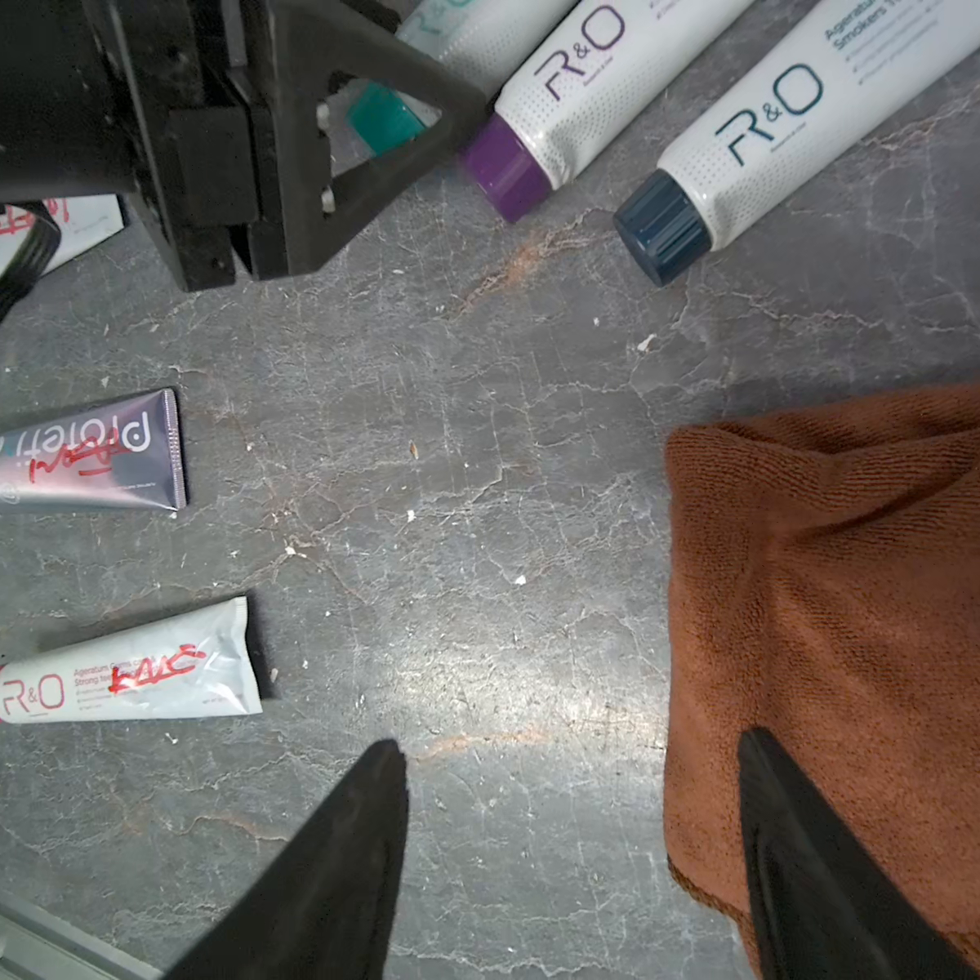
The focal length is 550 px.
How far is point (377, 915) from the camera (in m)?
0.078
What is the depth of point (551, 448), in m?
0.207
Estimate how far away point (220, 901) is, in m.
0.266
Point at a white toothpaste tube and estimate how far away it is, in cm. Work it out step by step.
Pixel: (864, 52)
Opposite edges: (773, 49), (849, 147)
Size in pixels = sqrt((849 - 773)^2 + (147 - 49)^2) = 124 px
Physical size: about 3.4 cm
Depth = focal length * physical size / size in pixels = 550 * 3.4 / 124 = 15.1 cm
